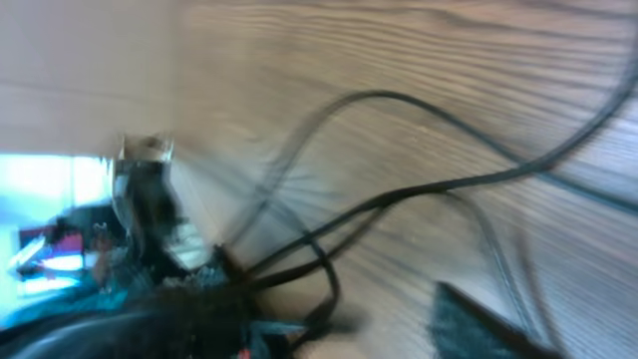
How far off is the point at (464, 95) from whoever took this picture (cm)?
From the viewpoint of this photo, the point at (464, 95) is 20.3 cm away.
How much distance separates the camera from the point at (619, 33) (cm)?
Seen from the camera, the point at (619, 33) lies at a depth of 14.6 cm.
Need depth of the point at (317, 159) from the camera. (Unit: cm)
The camera depth at the point at (317, 159) is 32.3 cm.
Which one's further back, the point at (406, 278) or the point at (151, 128)?
When the point at (406, 278) and the point at (151, 128) are compared by camera distance, the farther is the point at (151, 128).
quick q: the point at (185, 98) under 30 cm from the cam? (Y/N)
N.
Next, the distance between the point at (313, 227) and the point at (464, 95). (Unit: cm)
Taking depth into account, the point at (313, 227) and the point at (464, 95) are 19.0 cm apart.
